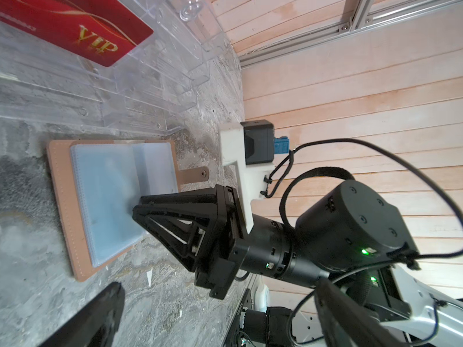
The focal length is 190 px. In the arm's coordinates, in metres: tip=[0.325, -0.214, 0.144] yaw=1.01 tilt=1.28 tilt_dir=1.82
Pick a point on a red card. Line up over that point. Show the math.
Red card: pixel (95, 28)
Spot straight below the gripper: (58, 272)
Offset right in the picture ≈ -0.043 m (measured parallel to the ground, though from here the point appears right of the landing spot)
Offset up in the picture ≈ 0.142 m
Picture right, in the arm's axes = (cos(yaw), sin(yaw)) = (cos(1.01), sin(1.01)) = (0.532, 0.847)
Picture up, in the arm's axes = (-sin(yaw), cos(yaw)) = (-0.847, 0.532)
Move = offset right × picture right + offset up × picture up = -0.043 × (0.532, 0.847) + 0.142 × (-0.847, 0.532) = (-0.143, 0.039) m
Target = tip + move = (0.325, -0.214) + (-0.143, 0.039) = (0.182, -0.175) m
Distance to move = √((-0.143)² + 0.039²) = 0.148 m
Lined up to begin with (within 0.02 m)? 0.148 ≥ 0.02, so no
